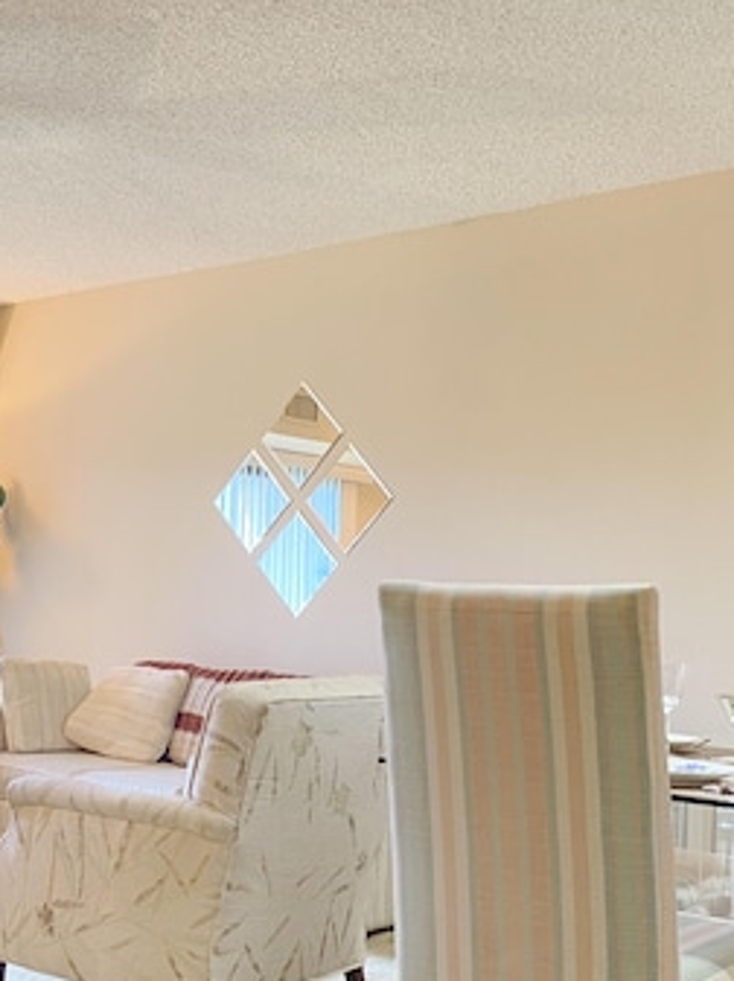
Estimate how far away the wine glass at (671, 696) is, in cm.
271.4
